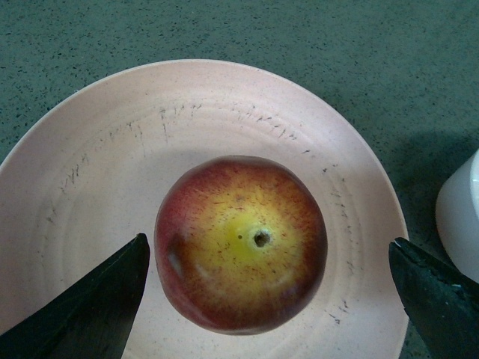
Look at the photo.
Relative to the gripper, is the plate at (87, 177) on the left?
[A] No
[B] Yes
[B]
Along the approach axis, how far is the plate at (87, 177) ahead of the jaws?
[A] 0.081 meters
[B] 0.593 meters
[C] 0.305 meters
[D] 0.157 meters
[A]
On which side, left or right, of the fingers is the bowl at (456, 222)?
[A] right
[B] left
[A]
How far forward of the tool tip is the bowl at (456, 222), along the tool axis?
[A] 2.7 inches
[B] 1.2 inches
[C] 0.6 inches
[A]
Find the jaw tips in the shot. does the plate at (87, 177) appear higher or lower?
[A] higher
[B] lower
[A]
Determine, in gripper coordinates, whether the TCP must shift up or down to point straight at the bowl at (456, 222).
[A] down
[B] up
[A]
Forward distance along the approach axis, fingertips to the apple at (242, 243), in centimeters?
0.6 centimeters.
